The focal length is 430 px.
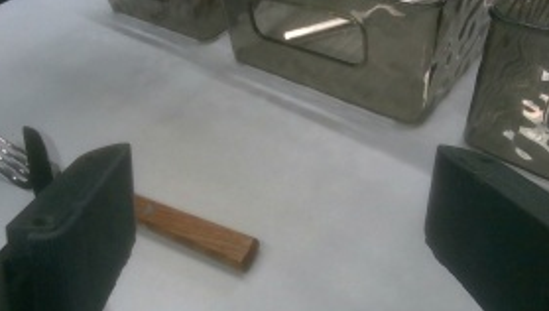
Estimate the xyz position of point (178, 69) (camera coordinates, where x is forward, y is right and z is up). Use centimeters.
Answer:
(32.8, -7.6, 6.7)

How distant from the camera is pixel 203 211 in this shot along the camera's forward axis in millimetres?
230

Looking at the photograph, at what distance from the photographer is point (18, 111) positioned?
0.32 m

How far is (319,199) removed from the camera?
22.6cm

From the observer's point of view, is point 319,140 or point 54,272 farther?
point 319,140

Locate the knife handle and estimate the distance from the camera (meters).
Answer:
[193, 237], 0.206 meters

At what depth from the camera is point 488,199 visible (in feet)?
0.27

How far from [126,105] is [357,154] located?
0.17 m

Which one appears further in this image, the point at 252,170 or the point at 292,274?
the point at 252,170

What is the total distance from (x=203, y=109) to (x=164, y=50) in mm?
94

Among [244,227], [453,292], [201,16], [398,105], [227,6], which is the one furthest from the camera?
[201,16]

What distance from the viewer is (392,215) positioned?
21.4 centimetres

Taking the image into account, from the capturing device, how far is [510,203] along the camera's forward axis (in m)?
0.08

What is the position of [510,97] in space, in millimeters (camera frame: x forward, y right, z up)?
(198, 105, 26)

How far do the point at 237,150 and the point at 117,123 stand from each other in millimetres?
96

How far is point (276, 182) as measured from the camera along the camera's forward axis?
0.24 m

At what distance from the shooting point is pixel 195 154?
26.1 cm

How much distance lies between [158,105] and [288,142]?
0.10 meters
